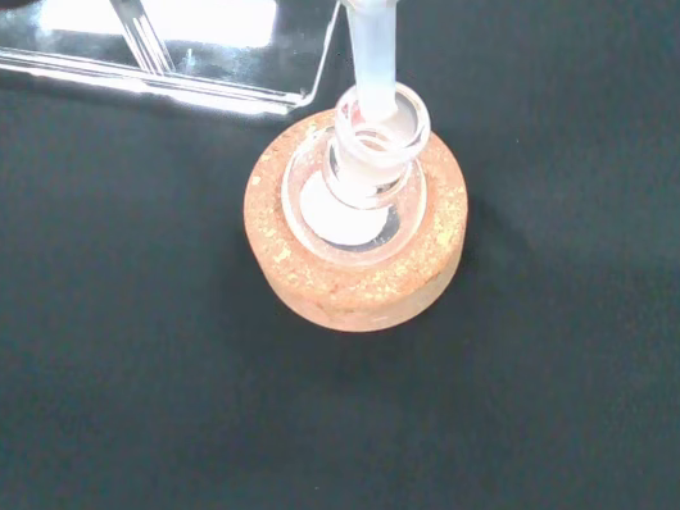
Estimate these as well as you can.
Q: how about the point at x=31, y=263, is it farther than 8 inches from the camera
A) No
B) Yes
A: B) Yes
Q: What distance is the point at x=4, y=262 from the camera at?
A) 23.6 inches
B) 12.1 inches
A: B) 12.1 inches
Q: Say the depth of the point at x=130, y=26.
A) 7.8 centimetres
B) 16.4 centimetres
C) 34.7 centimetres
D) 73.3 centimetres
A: C) 34.7 centimetres
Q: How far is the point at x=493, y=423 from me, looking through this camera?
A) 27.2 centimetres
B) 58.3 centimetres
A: A) 27.2 centimetres
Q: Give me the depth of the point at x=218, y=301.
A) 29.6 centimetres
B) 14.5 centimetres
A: A) 29.6 centimetres
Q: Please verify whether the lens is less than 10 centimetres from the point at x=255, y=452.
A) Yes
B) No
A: B) No
